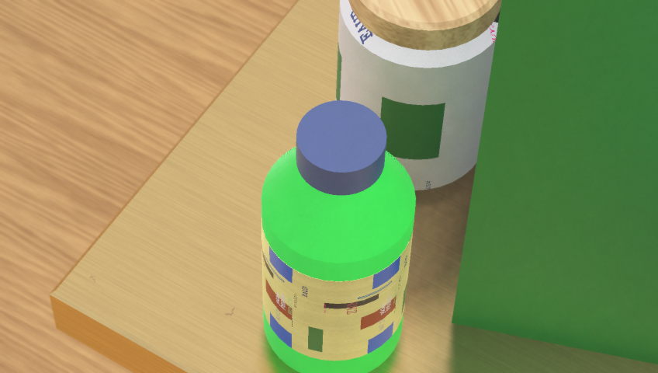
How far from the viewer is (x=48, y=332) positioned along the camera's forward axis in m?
1.712

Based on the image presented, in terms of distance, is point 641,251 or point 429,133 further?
point 429,133

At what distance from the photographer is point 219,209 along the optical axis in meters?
0.694

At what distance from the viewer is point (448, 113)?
655 millimetres

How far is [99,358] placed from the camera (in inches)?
66.78

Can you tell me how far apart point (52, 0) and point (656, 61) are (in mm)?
1515

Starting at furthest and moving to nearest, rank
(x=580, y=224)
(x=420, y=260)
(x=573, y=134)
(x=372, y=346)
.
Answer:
(x=420, y=260)
(x=372, y=346)
(x=580, y=224)
(x=573, y=134)

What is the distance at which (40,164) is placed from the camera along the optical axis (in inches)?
72.12

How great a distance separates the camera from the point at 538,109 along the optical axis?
550 mm

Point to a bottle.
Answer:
(336,243)

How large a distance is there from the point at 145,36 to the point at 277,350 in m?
1.320

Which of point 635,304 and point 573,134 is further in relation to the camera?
point 635,304

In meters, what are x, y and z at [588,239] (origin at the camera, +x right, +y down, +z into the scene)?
(0.091, 0.019, 0.601)

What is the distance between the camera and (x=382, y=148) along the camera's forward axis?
1.860 ft

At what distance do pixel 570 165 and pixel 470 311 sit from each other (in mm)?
105

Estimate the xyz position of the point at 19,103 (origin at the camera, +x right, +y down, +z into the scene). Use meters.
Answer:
(-0.339, -0.090, 1.879)

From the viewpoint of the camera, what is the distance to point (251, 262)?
0.679 meters
